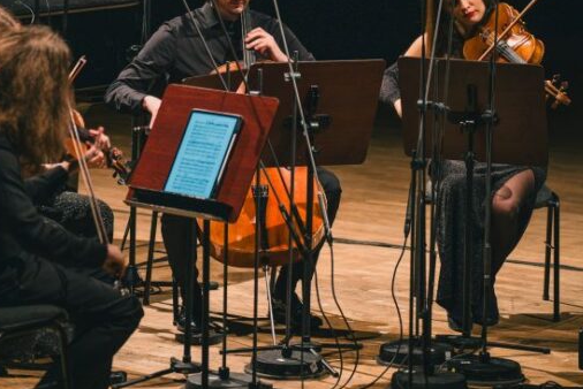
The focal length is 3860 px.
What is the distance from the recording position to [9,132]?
8.44 meters

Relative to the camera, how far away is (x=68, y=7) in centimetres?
1269

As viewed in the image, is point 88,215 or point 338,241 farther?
point 338,241

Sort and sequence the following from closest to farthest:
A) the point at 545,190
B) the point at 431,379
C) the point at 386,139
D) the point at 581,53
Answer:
the point at 431,379, the point at 545,190, the point at 386,139, the point at 581,53

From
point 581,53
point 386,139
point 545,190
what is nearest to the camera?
point 545,190

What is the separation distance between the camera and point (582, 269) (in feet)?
43.4

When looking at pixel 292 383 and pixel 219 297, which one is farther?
pixel 219 297

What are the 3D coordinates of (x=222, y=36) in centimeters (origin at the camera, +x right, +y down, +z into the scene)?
(-21, -49, 1194)

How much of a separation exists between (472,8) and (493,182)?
0.54 meters

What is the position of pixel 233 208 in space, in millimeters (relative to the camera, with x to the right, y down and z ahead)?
(-137, 34, 9118)

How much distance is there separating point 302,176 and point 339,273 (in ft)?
6.53

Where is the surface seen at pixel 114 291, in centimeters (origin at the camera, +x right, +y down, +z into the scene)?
(-41, 22, 885)

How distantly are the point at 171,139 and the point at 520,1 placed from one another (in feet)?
50.9

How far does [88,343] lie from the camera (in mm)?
8768

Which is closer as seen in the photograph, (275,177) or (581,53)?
(275,177)

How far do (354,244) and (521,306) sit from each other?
185cm

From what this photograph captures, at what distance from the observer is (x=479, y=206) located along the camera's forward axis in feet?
37.5

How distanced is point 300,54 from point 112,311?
3.21 metres

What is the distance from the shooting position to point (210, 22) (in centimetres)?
1192

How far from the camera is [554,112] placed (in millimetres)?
20718

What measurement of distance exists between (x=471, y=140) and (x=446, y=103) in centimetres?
13

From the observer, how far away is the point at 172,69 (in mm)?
11913

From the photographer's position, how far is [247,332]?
11.5 metres
